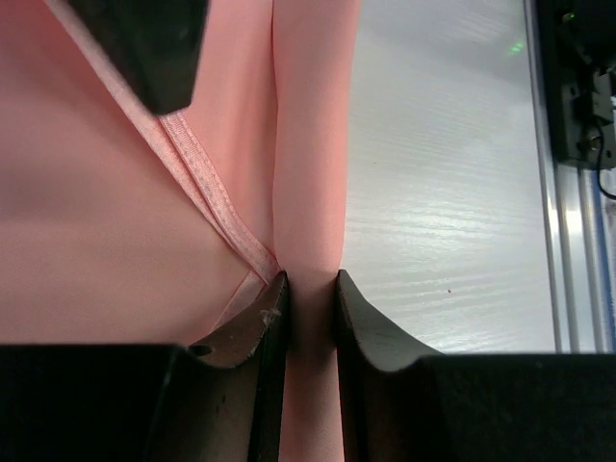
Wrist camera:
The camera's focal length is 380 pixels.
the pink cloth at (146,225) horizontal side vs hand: Left
